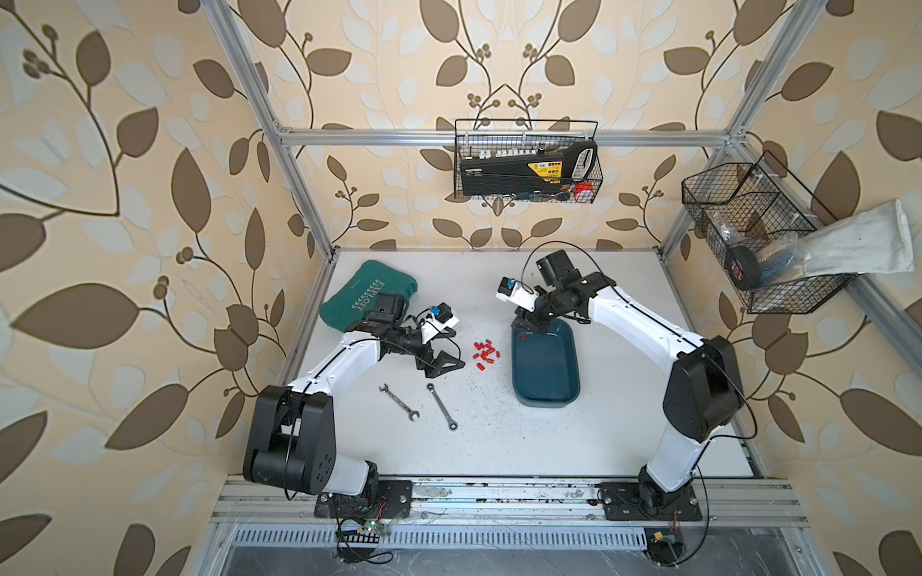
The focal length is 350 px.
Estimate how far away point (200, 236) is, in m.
0.705
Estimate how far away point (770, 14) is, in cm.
74.6
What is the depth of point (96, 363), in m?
0.511
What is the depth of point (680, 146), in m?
0.973
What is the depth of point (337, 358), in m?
0.544
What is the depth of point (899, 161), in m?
0.576
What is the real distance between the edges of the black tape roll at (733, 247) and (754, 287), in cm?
8.5
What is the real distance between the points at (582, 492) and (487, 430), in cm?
24.1
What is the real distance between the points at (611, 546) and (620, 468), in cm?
15.5
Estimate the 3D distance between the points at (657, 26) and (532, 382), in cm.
85.2
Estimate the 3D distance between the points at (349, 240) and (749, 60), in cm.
119.9
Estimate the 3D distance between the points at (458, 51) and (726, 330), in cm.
99.7
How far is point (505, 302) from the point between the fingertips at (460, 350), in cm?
15.7
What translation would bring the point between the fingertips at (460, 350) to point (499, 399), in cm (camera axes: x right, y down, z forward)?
9.6, 13.8, 7.5
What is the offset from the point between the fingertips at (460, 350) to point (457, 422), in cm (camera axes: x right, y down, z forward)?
-0.8, 18.4, 4.5
